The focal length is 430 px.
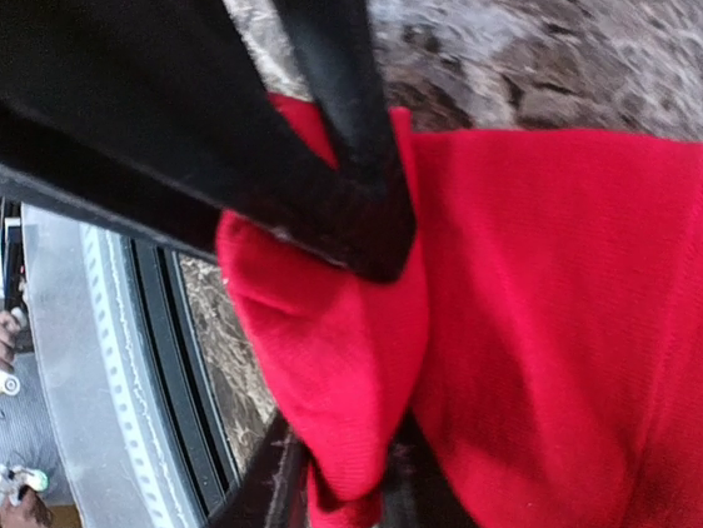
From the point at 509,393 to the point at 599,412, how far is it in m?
0.016

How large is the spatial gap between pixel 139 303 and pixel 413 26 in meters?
0.169

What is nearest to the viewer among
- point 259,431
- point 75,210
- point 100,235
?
point 75,210

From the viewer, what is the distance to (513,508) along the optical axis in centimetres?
6.9

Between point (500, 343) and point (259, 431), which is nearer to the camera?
point (500, 343)

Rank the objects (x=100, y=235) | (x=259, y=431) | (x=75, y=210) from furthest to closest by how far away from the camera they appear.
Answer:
(x=100, y=235), (x=259, y=431), (x=75, y=210)

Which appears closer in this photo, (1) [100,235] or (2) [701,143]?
(2) [701,143]

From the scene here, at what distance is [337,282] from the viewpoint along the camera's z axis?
2.47 inches

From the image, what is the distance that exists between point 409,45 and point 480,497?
9.4 cm

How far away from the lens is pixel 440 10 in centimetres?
7.7

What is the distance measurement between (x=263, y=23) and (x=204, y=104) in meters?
0.097

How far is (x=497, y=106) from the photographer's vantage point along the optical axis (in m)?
0.072

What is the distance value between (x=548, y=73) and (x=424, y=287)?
45mm

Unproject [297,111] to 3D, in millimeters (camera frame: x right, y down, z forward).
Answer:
(-8, -23, 63)

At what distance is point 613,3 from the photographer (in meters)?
0.055

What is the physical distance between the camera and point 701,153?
47 mm

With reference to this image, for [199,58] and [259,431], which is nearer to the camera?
[199,58]

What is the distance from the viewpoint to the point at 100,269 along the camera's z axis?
0.701ft

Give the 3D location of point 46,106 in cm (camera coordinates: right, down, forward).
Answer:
(-2.5, -1.3, 2.8)

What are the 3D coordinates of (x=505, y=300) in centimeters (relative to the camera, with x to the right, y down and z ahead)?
(2.6, 0.6, 6.9)

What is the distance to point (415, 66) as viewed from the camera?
83 millimetres

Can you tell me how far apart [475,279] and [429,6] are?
0.058 m

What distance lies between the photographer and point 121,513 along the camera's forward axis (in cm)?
25.9
